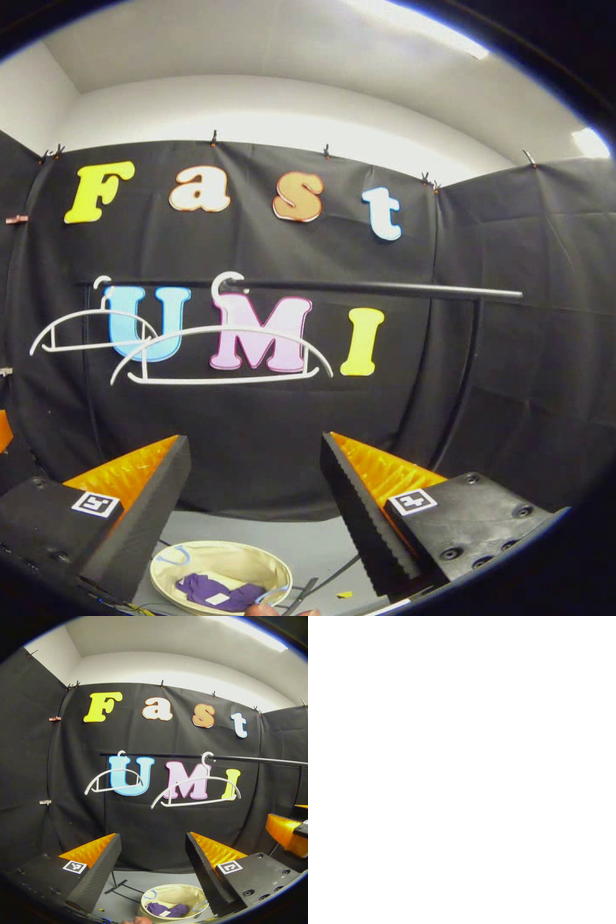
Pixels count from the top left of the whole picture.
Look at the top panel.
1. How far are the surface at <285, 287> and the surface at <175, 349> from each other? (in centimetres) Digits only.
65.8
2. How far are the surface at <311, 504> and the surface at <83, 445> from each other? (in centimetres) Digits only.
112.3
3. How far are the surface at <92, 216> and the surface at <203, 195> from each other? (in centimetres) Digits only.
45.1
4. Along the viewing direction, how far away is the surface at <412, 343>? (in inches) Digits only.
45.1
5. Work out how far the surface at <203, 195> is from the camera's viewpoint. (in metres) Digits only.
0.881
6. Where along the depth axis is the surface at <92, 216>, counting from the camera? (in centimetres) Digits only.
74.1
